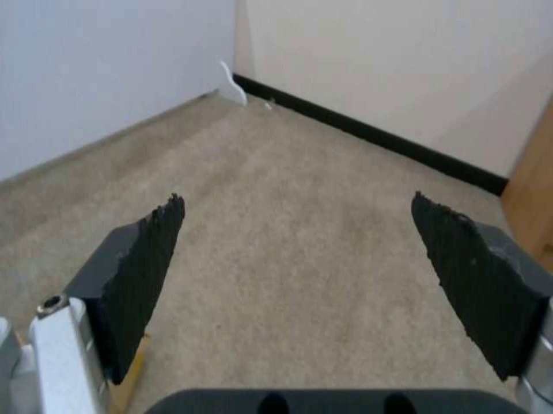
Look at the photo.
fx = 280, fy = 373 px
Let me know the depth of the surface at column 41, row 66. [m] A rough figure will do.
Relative to the camera, the surface at column 41, row 66 sits at a depth of 0.60 m.

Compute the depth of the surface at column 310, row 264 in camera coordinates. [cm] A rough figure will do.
The estimated depth of the surface at column 310, row 264 from the camera is 61 cm.

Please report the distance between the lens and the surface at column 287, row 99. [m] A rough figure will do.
The distance between the lens and the surface at column 287, row 99 is 1.20 m.

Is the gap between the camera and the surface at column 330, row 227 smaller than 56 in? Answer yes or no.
yes

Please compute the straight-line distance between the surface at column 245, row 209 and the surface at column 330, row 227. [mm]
The distance separating the surface at column 245, row 209 and the surface at column 330, row 227 is roughly 219 mm.

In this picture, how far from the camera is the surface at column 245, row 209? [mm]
The z-distance from the camera to the surface at column 245, row 209 is 702 mm.

